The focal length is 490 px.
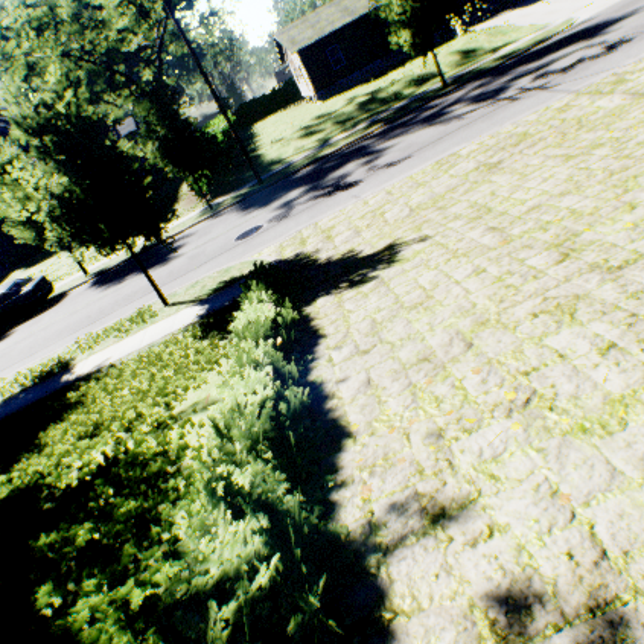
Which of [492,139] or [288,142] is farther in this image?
[288,142]

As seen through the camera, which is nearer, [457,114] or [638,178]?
[638,178]

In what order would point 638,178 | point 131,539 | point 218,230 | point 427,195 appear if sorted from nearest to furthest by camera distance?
point 131,539, point 638,178, point 427,195, point 218,230

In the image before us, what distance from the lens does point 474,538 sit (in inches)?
129

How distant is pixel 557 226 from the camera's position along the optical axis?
22.2 ft

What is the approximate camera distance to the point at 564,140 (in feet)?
33.7

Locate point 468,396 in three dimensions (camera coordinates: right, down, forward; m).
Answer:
(1.28, 0.64, 4.50)

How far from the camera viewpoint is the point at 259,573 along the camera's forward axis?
2970mm

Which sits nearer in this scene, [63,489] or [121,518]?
[121,518]

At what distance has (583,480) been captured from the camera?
3.30 m

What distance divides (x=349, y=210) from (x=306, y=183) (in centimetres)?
618

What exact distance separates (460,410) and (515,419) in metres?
0.49

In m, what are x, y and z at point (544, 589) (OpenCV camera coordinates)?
(1.17, 1.41, 2.84)

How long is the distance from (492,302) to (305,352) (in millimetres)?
2559

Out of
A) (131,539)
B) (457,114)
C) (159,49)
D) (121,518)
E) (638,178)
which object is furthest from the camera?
(159,49)

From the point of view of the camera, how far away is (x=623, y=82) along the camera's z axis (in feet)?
37.9

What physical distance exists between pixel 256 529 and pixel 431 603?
116 cm

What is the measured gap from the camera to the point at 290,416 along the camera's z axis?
16.3ft

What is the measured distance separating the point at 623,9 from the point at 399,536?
23.2m

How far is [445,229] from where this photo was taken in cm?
881

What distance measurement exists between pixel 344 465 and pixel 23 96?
10651 mm

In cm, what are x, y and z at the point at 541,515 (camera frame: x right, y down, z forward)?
(133, 116, 322)

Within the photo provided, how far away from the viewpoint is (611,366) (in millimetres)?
4052
